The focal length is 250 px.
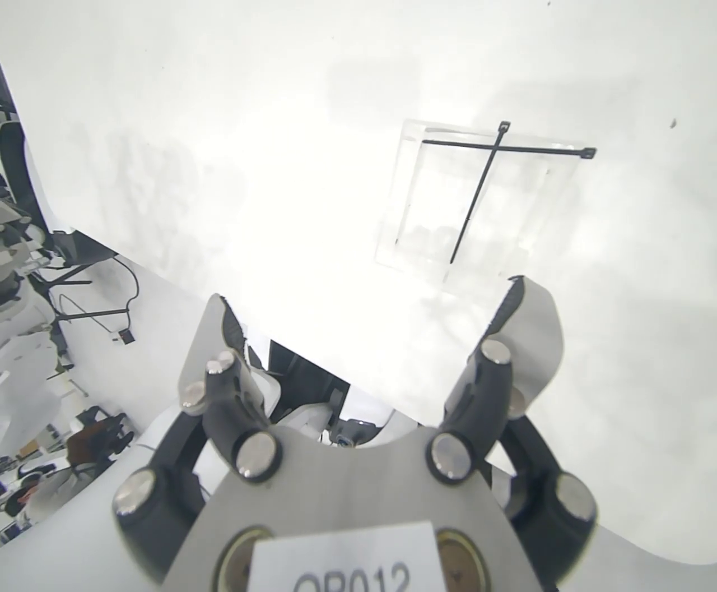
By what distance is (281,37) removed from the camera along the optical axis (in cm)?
19.8

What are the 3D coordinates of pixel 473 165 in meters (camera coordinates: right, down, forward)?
(0.069, -0.080, 0.176)

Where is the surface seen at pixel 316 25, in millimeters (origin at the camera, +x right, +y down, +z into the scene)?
(-44, -187, 185)

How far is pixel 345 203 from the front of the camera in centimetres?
22.9

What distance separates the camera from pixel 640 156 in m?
0.14

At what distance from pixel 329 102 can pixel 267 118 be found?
6.8 cm

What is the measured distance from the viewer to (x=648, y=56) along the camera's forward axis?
0.416ft

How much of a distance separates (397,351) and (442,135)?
195 mm

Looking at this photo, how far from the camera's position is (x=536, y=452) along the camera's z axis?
0.07 m

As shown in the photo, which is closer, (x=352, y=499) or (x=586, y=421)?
(x=352, y=499)

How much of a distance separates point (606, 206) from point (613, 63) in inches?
2.96

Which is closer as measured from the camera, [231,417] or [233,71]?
[231,417]

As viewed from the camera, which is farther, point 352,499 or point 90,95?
point 90,95

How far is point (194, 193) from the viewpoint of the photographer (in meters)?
0.31

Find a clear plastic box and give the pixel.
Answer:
(414, 185)

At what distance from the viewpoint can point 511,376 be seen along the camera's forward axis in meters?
0.07

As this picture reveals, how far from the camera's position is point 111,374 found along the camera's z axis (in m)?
2.18

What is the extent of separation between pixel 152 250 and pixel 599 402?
22.46 inches
